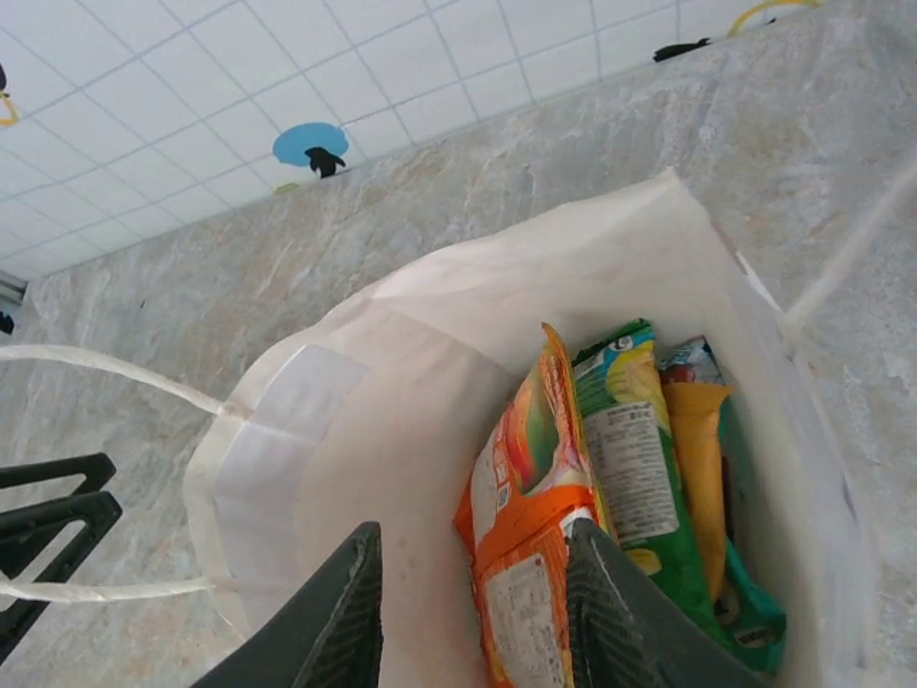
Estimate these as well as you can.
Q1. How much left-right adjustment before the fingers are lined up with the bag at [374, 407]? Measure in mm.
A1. Should be 45 mm left.

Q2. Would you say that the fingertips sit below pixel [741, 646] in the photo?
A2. No.

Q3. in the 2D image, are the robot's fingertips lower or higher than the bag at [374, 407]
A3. The robot's fingertips are lower in the 2D image.

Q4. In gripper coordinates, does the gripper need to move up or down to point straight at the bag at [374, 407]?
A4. Shift down.

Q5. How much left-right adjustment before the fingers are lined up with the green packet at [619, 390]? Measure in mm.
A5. Should be 69 mm right.

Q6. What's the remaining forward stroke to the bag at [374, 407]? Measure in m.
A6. Something like 0.149 m.

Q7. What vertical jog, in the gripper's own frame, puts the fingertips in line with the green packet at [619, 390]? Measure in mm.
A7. Move 62 mm down.

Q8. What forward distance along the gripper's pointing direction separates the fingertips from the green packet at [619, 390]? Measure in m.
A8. Something like 0.159 m.

